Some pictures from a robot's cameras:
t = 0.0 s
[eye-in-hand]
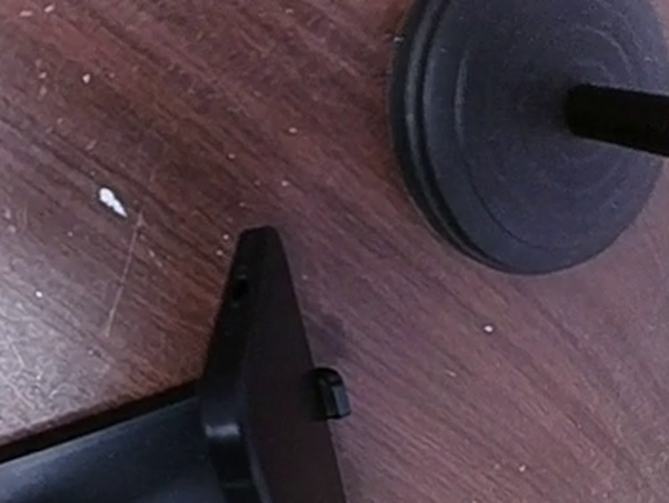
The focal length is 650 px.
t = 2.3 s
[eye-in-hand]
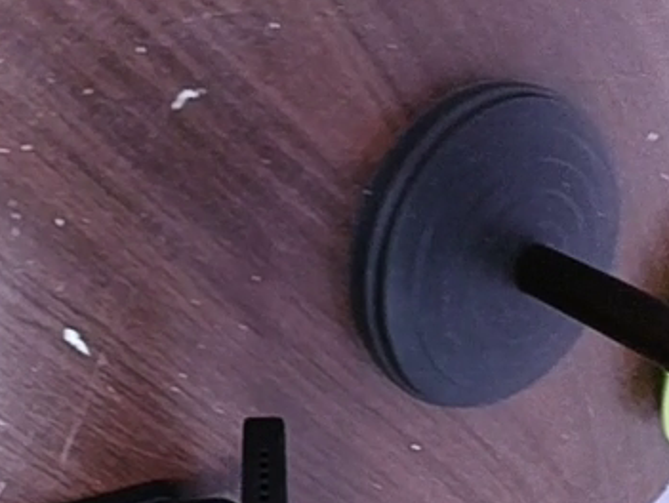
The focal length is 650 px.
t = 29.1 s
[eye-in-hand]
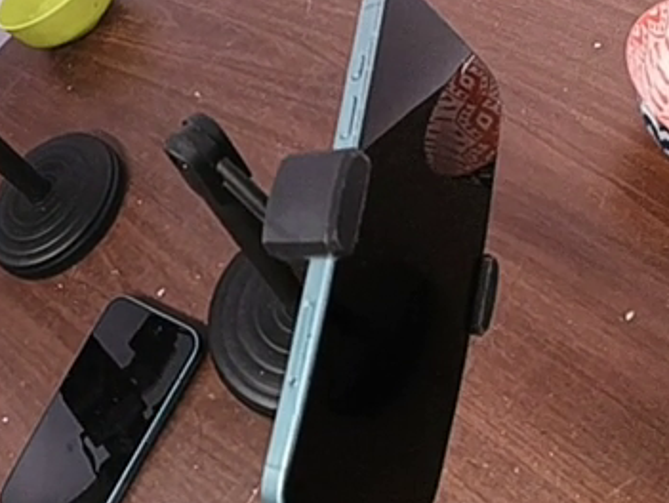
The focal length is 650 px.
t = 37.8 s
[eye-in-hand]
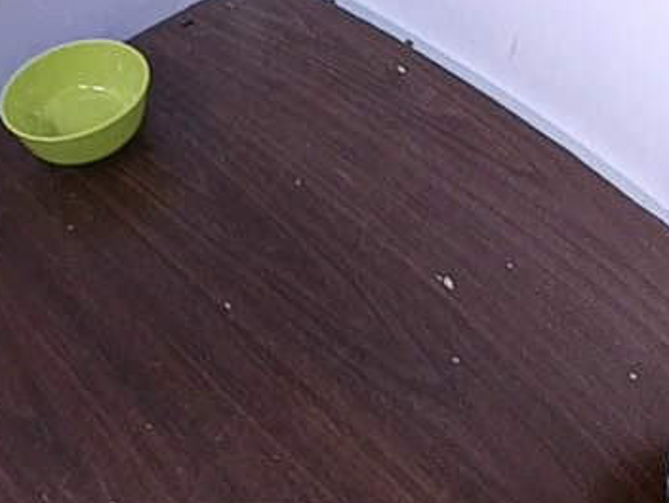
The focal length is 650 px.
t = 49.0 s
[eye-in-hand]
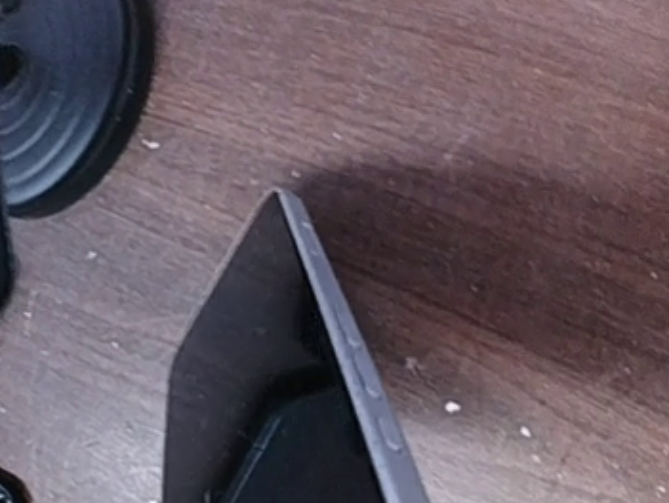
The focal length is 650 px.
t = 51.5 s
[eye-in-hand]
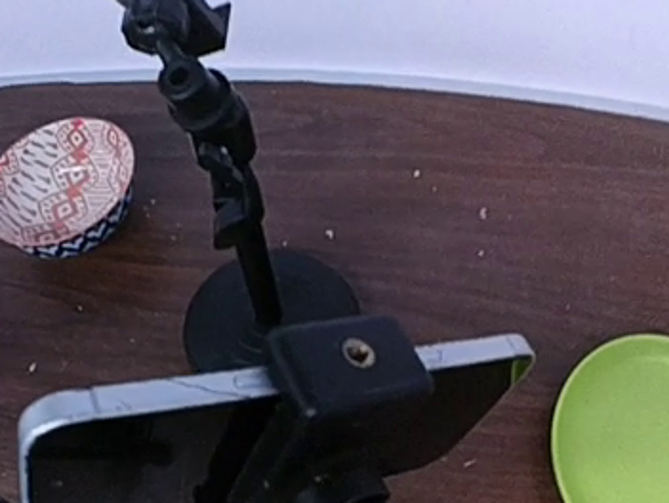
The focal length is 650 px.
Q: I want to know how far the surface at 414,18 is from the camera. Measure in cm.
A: 52.0 cm
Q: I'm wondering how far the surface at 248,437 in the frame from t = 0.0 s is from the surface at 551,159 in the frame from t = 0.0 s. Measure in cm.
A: 13.3 cm
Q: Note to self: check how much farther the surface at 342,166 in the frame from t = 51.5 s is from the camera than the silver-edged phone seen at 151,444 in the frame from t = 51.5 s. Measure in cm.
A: 36.1 cm
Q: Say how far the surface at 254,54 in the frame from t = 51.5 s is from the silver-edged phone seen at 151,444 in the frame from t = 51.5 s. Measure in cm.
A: 48.8 cm
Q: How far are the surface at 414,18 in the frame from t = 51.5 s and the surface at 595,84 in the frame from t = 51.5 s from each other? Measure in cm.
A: 17.6 cm
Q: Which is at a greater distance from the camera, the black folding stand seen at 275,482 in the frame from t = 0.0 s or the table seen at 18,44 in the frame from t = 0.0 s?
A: the table
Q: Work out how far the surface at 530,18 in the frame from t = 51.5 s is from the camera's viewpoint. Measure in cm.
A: 50.4 cm
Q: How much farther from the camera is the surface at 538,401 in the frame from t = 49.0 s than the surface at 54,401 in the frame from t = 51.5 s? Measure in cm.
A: 5.1 cm
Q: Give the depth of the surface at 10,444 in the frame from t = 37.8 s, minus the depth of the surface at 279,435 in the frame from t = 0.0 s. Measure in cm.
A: 21.2 cm
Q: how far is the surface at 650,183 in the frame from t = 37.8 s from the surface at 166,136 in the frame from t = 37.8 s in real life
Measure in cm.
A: 38.8 cm
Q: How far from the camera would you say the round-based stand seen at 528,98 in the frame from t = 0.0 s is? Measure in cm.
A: 18.1 cm
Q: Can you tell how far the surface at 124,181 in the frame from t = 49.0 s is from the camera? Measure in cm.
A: 21.8 cm
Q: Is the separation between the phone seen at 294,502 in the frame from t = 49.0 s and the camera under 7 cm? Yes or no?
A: no
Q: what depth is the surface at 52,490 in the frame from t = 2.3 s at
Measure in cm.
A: 16.6 cm
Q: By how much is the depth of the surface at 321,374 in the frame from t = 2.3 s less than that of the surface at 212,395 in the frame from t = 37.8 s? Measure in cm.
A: 16.1 cm
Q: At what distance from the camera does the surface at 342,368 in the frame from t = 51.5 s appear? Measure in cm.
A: 13.7 cm
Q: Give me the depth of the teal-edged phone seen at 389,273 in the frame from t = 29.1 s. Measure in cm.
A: 16.0 cm
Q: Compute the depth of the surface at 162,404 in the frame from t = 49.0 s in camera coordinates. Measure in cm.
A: 20.6 cm
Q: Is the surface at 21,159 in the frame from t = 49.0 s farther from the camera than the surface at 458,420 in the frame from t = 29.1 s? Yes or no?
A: no
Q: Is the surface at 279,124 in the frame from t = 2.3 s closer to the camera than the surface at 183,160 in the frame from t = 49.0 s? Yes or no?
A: yes
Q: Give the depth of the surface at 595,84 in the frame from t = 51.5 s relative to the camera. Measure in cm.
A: 54.8 cm
